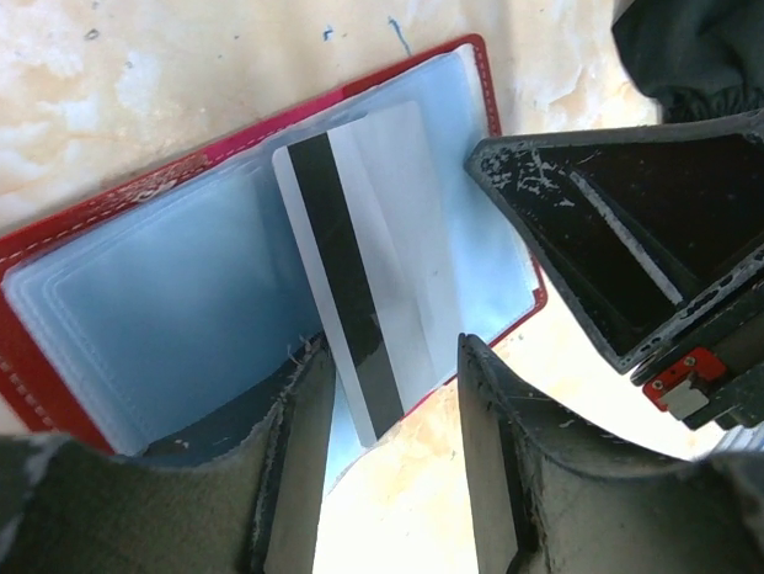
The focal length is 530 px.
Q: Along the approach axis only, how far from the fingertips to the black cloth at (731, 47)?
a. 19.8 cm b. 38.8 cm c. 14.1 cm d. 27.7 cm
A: c. 14.1 cm
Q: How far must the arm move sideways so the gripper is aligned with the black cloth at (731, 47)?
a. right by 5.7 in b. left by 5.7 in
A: a. right by 5.7 in
